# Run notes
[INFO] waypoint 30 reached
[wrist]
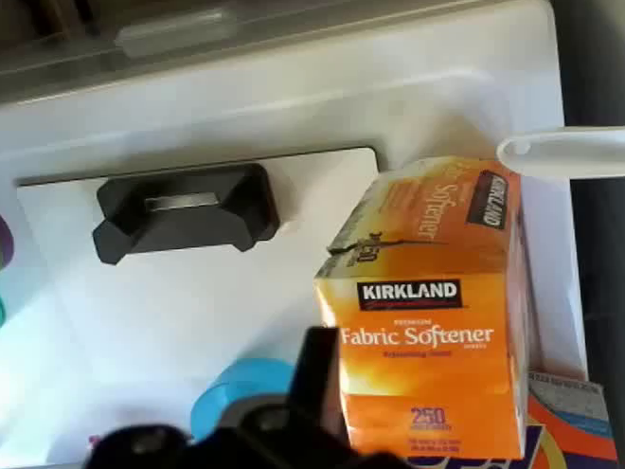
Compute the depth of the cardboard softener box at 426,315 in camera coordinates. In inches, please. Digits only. 14.5
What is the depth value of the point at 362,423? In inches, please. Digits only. 16.4
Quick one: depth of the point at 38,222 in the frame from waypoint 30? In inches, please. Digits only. 24.3
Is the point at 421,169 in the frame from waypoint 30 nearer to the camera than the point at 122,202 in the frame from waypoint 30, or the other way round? point at 421,169 in the frame from waypoint 30
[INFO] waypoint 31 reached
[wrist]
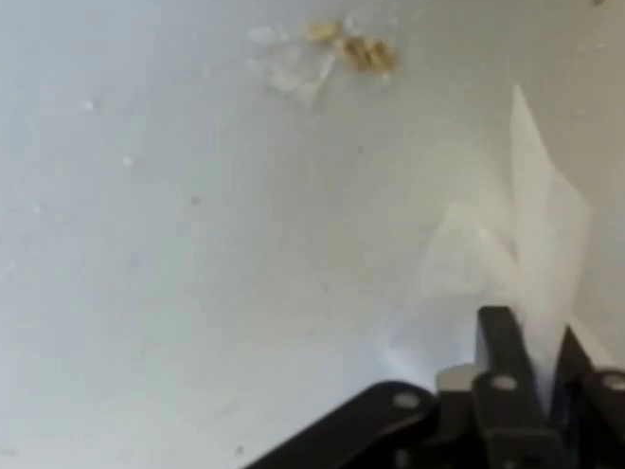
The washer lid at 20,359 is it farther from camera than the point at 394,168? No.
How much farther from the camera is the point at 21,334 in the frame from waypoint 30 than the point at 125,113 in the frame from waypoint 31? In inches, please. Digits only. 22.0
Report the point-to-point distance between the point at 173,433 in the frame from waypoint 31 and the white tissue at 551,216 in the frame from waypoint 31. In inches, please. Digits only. 3.8
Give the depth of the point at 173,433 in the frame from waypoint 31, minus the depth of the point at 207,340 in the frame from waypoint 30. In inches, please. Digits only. -19.5
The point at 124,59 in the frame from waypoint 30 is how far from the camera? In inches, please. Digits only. 23.5
